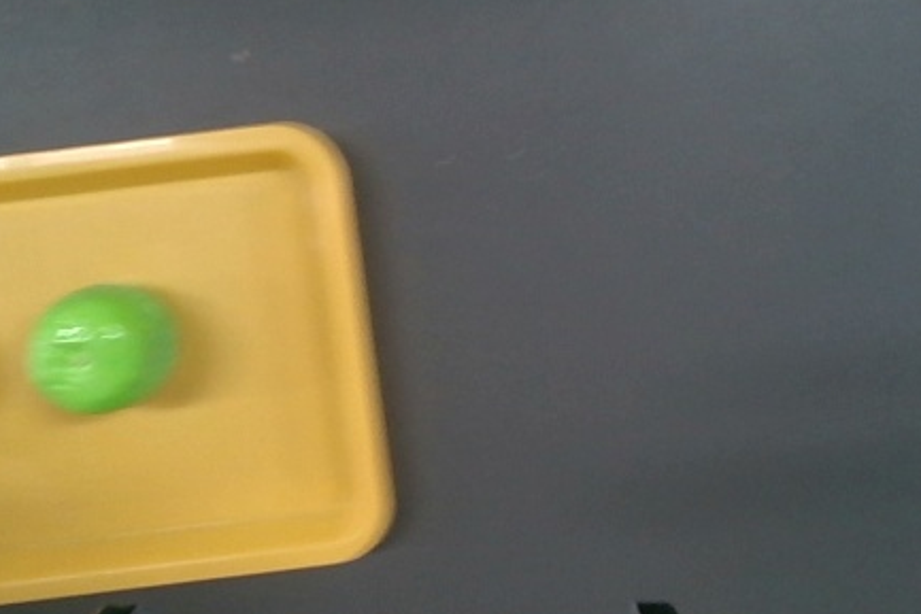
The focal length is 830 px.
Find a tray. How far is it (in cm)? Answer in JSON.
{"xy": [247, 468], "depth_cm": 52.1}
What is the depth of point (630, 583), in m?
0.54
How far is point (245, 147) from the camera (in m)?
0.47
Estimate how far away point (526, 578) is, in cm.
54.1
